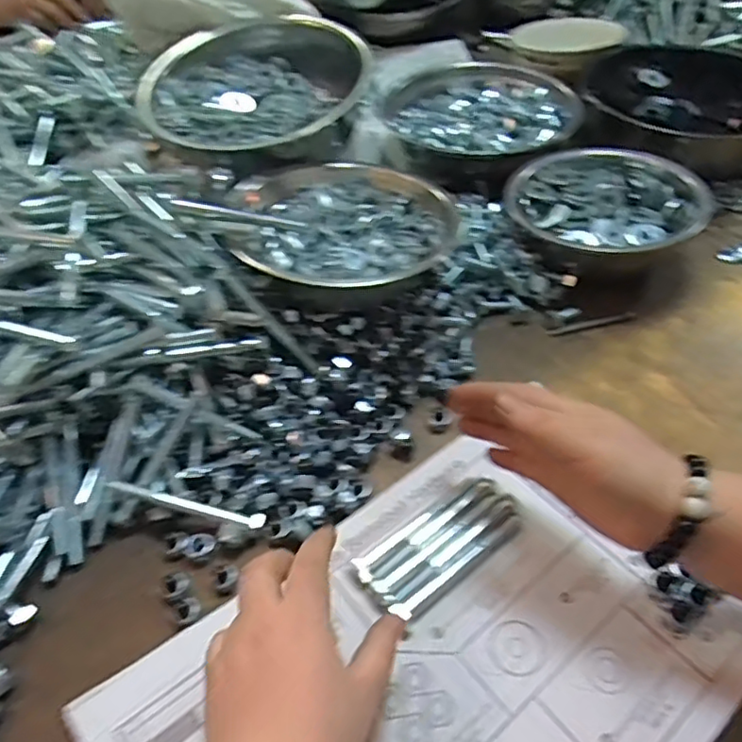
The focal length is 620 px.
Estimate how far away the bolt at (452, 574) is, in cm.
39.0
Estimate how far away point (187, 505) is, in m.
0.415
